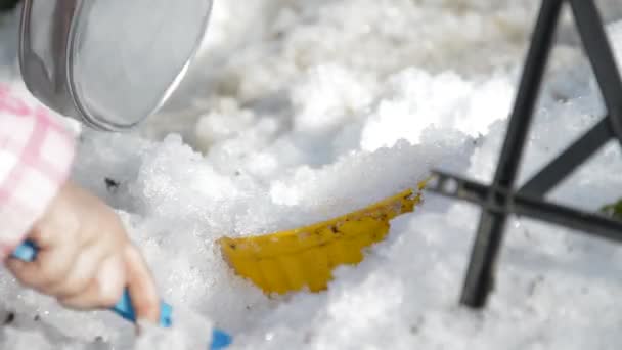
Question: Checking: how far is the spot at pixel (35, 156) from my camera right now?
Answer: 42.0 centimetres

Question: How far back from the lens is the yellow plastic shovel?
Answer: 57.8 centimetres

Question: Depth order question: does the spot at pixel (51, 2) come after the spot at pixel (2, 179) going away from the camera?
Answer: yes

Question: What's the distance to the spot at pixel (618, 283) from the camera position?
Answer: 46.2 centimetres

